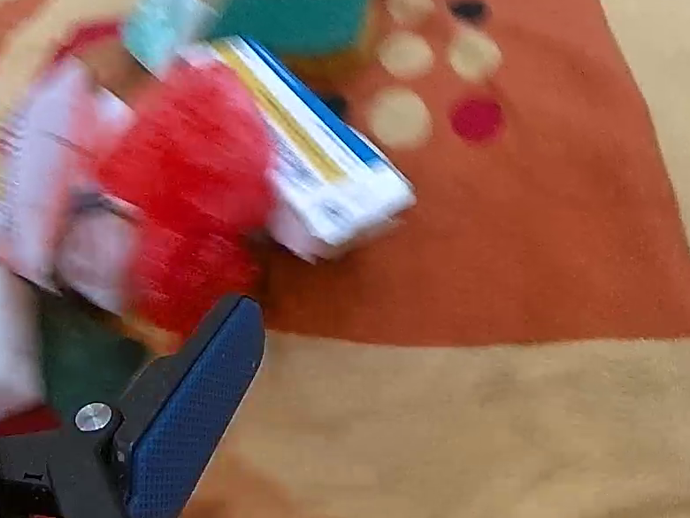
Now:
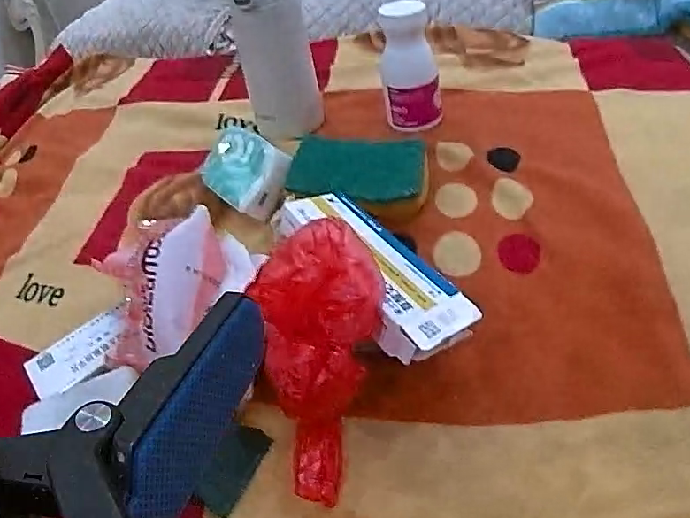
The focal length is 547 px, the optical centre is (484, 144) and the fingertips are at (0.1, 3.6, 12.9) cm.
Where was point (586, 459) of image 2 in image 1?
[544, 403]
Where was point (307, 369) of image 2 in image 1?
[174, 261]
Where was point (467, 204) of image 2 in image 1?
[419, 61]
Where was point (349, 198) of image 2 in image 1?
[267, 48]
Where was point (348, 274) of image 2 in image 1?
[226, 133]
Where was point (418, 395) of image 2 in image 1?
[329, 301]
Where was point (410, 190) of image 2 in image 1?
[347, 41]
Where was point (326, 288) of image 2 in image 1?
[195, 151]
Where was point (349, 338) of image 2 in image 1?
[225, 220]
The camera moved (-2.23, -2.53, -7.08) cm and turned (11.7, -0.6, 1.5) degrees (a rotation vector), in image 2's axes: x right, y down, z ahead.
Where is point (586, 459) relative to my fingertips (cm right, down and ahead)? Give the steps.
Match in image 1: (544, 403)
Lens distortion: too large to triangulate
Estimated depth ≈ 21.7 cm
Right of the camera ≈ 4.7 cm
Down from the camera ≈ 14.3 cm
From the fingertips = (right, down, depth) - fingertips = (4.7, 14.3, 21.7) - (0.1, 3.6, 12.9) = (4.6, 10.7, 8.8) cm
Between the fingers? no
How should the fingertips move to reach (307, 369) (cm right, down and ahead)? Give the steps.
Match in image 1: (174, 261)
Lens distortion: too large to triangulate
Estimated depth ≈ 21.5 cm
Right of the camera ≈ -7.7 cm
Down from the camera ≈ 9.8 cm
From the fingertips = (right, down, depth) - fingertips = (-7.7, 9.8, 21.5) - (0.1, 3.6, 12.9) = (-7.8, 6.2, 8.6) cm
Between the fingers? no
